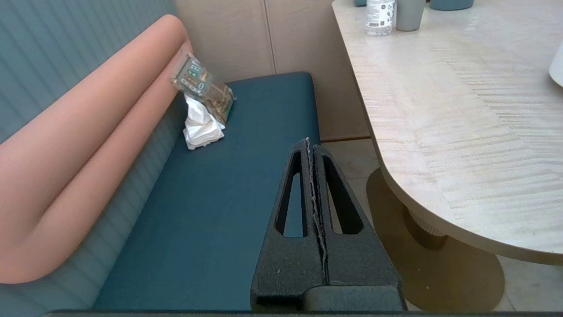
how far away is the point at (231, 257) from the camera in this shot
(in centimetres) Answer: 68.5
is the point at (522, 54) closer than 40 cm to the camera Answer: No
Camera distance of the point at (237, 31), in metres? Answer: 1.389
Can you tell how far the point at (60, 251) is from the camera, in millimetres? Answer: 544
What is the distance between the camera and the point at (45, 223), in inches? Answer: 20.6
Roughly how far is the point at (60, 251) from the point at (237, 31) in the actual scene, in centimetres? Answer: 118.3
